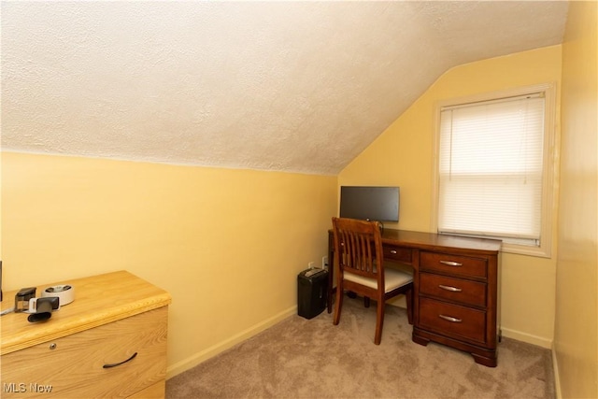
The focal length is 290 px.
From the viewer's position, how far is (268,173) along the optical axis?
2.32 meters

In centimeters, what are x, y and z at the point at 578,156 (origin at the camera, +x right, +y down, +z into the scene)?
(121, -19, 123)

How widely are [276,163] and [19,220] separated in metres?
1.54

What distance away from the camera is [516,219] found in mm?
2266

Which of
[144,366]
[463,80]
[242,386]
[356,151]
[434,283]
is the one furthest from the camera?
[356,151]

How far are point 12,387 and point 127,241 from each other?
75 centimetres

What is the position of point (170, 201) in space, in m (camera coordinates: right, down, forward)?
(-0.76, 0.01, 1.69)

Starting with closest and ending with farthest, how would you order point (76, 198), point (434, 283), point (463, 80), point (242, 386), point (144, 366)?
point (144, 366)
point (76, 198)
point (242, 386)
point (434, 283)
point (463, 80)

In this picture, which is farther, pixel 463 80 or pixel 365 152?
pixel 365 152

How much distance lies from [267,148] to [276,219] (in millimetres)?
633

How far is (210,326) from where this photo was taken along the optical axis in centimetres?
192

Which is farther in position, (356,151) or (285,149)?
(356,151)

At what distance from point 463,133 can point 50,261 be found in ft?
9.63

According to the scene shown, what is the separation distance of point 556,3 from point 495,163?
43.2 inches

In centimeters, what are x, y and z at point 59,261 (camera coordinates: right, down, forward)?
(-109, 28, 130)

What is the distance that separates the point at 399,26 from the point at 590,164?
4.16 ft

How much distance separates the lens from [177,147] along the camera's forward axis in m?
1.62

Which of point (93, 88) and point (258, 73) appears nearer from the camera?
point (93, 88)

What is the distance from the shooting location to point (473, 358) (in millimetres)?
1949

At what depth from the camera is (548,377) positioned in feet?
5.83

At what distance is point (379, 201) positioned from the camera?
2703mm

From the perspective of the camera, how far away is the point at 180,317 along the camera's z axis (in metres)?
1.76

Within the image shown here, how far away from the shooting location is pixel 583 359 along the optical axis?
1003mm
